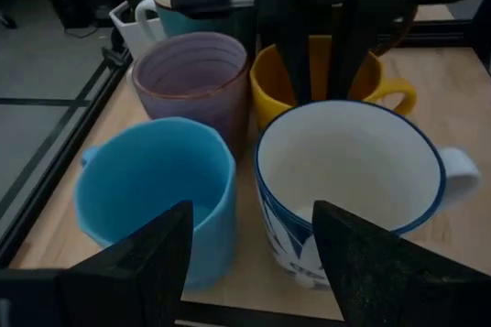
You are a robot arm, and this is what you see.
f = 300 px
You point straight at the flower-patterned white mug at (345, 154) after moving two inches to the right and zero inches up.
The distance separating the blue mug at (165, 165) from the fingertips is four inches.
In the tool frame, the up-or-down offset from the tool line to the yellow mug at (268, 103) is one inch up.
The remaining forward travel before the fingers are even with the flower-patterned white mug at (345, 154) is three inches.
